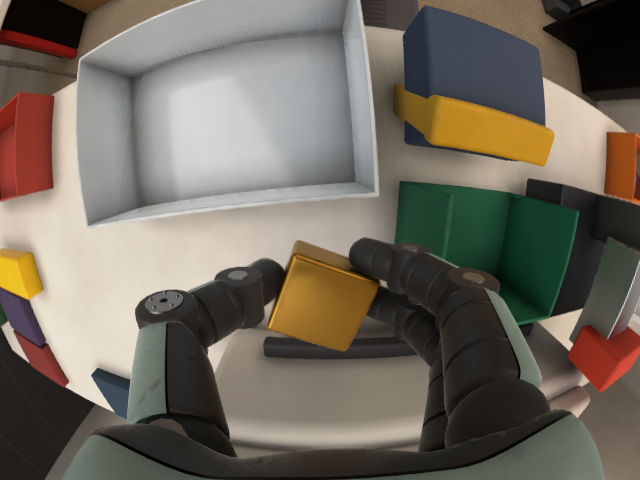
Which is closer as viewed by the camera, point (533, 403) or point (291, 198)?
point (533, 403)

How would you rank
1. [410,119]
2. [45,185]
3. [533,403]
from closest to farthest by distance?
[533,403], [410,119], [45,185]

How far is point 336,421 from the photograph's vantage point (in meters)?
0.200

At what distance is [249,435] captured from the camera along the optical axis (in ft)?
0.611

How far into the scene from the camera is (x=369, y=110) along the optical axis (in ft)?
0.568

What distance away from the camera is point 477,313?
6.4 centimetres

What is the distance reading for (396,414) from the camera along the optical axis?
0.203 m

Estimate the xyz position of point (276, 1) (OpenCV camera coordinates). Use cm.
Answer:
(-4.1, -22.3, 16.5)

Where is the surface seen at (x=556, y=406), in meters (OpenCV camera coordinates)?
(0.291, 0.205, 0.170)

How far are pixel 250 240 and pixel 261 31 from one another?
0.846 feet

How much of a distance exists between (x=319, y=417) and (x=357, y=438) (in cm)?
4.2

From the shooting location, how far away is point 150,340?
6.6 cm

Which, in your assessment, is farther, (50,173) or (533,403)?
(50,173)

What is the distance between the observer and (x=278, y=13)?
7.36 inches

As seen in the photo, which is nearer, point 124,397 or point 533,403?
point 533,403

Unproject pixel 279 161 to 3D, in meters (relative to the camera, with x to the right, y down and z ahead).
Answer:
(-0.047, -0.091, 0.285)

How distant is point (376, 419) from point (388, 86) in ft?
1.179

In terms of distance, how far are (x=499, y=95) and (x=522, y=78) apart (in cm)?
4.2

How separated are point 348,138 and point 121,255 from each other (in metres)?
0.378

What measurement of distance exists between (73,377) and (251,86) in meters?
0.927

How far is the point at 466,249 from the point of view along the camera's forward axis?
31.5 cm

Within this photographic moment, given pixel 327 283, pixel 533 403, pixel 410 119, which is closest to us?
pixel 533 403

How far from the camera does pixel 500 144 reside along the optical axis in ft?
0.562
